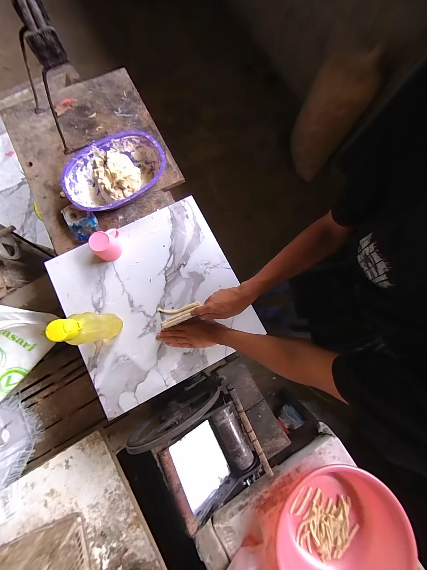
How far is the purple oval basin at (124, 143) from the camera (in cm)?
64.3
